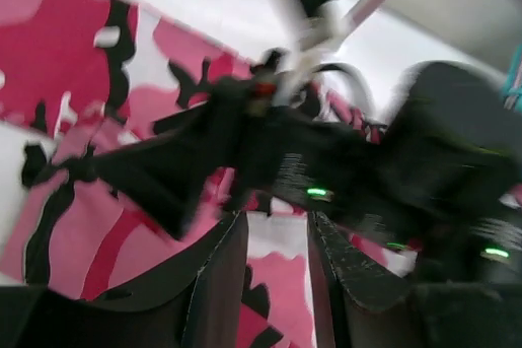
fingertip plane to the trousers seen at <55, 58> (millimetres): 259
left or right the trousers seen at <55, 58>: left
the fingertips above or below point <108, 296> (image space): above
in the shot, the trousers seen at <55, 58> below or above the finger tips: above
